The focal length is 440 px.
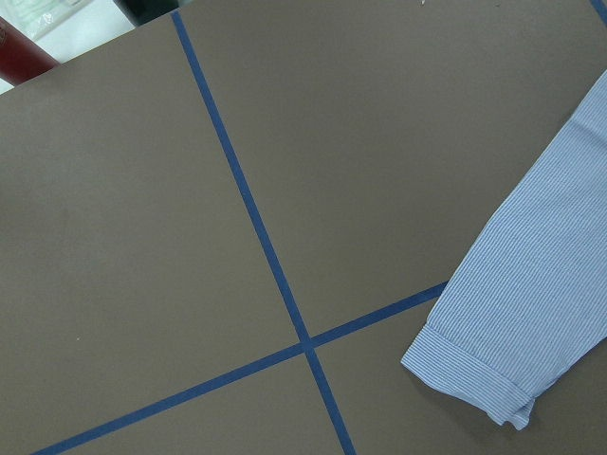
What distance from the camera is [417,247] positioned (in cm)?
42.5

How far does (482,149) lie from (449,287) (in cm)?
14.0

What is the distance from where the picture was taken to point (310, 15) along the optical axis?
480mm

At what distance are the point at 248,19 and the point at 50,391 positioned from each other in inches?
17.61

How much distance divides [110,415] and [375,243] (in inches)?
12.36

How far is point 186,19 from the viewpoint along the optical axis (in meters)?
0.500

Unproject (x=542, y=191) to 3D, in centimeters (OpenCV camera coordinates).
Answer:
(22.5, -3.6, 41.6)

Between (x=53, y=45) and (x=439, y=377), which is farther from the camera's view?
(x=53, y=45)

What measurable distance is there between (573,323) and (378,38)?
335mm

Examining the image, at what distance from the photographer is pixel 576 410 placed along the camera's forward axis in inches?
15.08

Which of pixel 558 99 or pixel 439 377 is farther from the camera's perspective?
pixel 558 99

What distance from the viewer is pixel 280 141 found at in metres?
0.461

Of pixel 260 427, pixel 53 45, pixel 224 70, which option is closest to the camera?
pixel 260 427

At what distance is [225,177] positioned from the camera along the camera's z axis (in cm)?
46.3

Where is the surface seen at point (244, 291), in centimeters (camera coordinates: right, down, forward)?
(-6.0, 6.1, 44.0)

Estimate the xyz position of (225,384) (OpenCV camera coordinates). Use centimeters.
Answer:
(-7.7, 15.0, 42.9)

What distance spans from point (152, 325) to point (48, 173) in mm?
211

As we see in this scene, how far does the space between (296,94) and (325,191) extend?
0.363ft

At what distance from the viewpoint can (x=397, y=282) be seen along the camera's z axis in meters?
0.422

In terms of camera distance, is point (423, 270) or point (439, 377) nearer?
point (439, 377)

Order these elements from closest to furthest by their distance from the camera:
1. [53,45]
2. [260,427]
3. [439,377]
[439,377] → [260,427] → [53,45]

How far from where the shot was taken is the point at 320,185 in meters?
0.448

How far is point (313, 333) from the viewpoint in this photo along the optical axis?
1.394 ft
